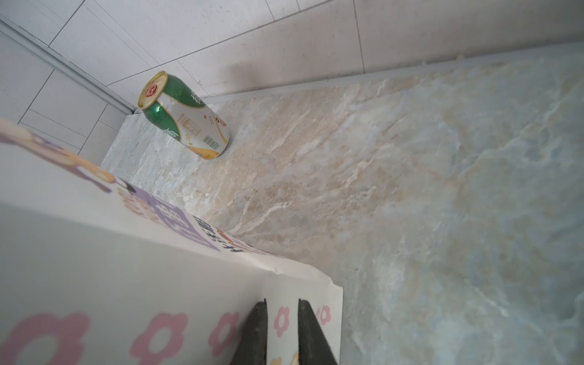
(1) I'm about to grab the green-and-gold can at pixel 169,103. How wide is it?
Options: 61 mm | 29 mm
Solution: 61 mm
(2) What's the depth of the green-and-gold can at pixel 169,103 in this frame?
Options: 127 mm | 249 mm
Solution: 249 mm
